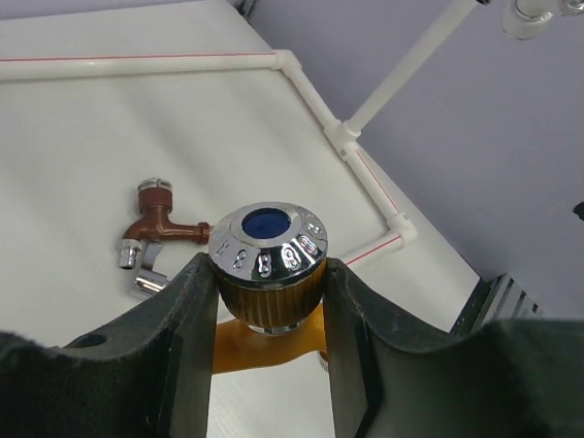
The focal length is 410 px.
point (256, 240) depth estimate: 12 cm.
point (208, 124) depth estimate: 58 cm.
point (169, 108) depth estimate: 56 cm.
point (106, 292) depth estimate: 40 cm.
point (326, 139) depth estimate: 70 cm.
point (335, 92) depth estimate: 80 cm.
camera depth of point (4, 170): 41 cm.
